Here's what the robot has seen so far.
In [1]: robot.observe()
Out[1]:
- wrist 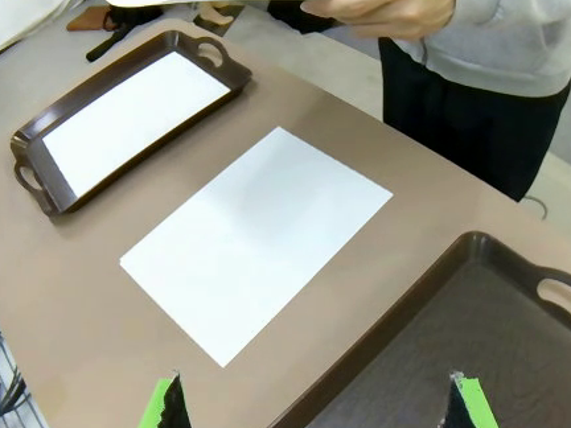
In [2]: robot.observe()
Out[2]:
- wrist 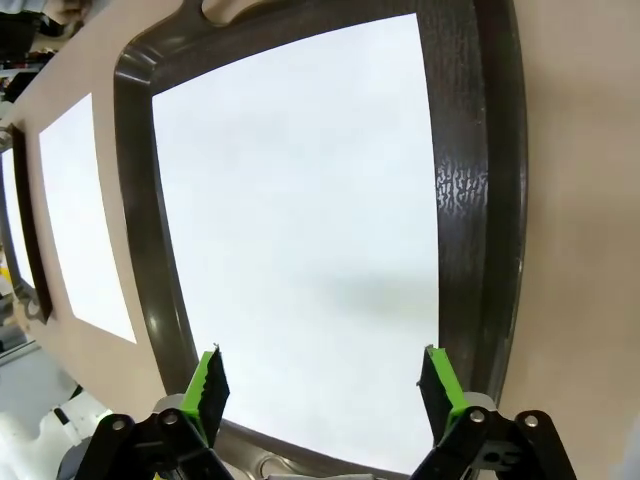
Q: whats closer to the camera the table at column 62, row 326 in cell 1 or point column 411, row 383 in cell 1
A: point column 411, row 383 in cell 1
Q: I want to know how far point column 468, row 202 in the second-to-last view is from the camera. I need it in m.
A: 0.567
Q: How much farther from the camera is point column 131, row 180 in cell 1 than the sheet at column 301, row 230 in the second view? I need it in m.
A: 0.468
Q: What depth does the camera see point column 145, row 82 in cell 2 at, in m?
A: 0.248
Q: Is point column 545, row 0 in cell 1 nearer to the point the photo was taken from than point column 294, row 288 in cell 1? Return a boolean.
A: True
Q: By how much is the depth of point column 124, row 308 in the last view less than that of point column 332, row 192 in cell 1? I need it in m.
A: 0.233
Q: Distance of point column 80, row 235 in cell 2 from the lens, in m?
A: 0.398
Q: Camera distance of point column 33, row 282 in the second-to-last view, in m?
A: 0.606
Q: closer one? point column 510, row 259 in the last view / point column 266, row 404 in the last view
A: point column 510, row 259 in the last view
